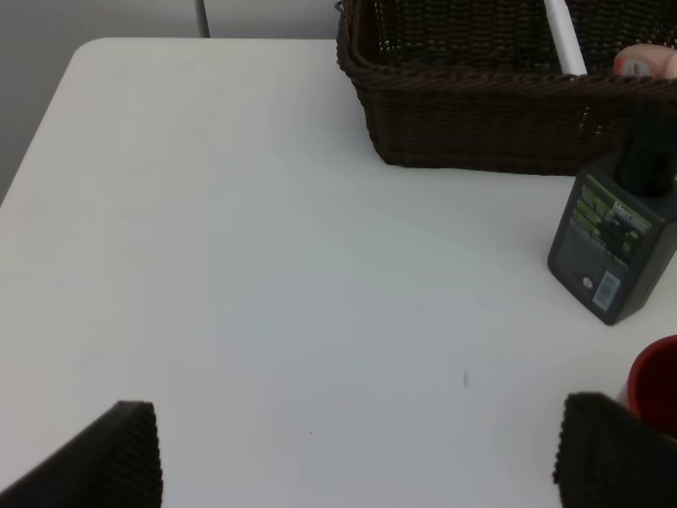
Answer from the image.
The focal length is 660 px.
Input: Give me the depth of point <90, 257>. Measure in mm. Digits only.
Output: 473
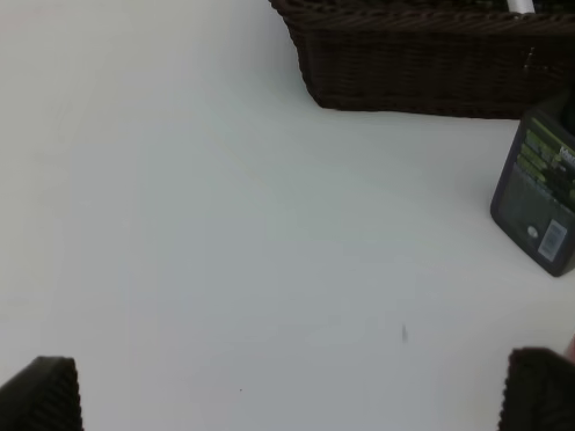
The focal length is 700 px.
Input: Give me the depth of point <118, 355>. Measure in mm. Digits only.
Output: 414
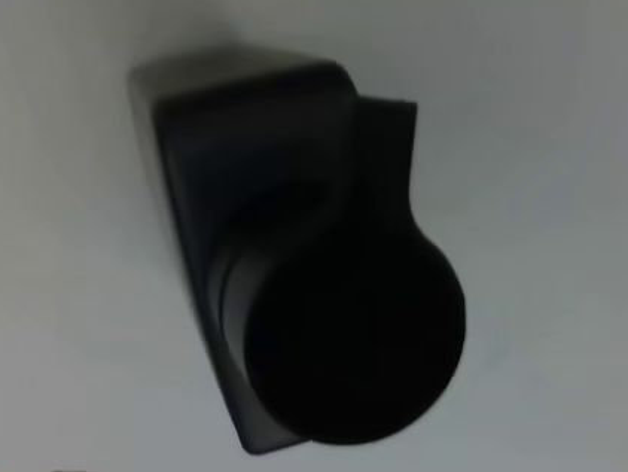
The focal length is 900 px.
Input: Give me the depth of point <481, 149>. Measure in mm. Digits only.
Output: 244
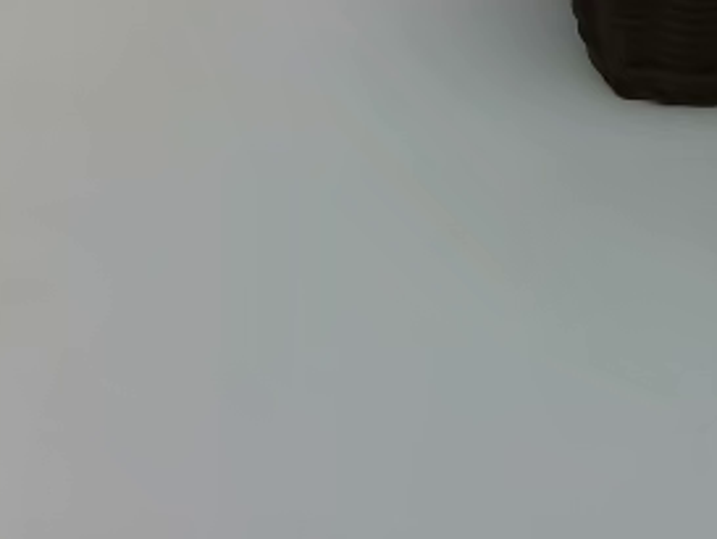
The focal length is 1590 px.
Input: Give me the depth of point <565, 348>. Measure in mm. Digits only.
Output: 482
